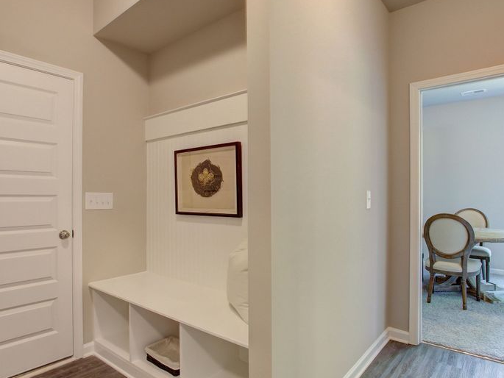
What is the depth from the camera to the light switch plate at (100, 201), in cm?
244.7
